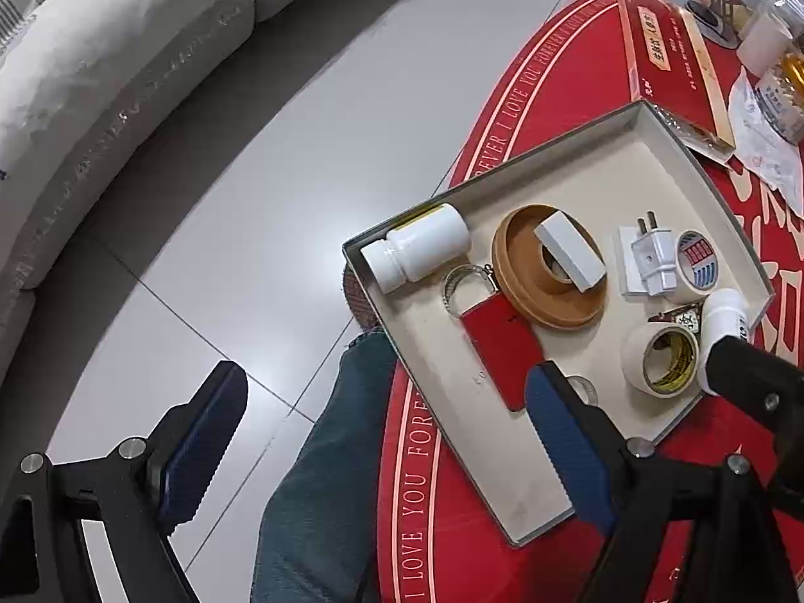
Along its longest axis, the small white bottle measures 6.2 centimetres.
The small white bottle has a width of 3.3 centimetres.
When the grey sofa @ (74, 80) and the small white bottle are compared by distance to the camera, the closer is the small white bottle.
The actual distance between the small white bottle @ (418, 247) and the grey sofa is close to 61.4 centimetres.
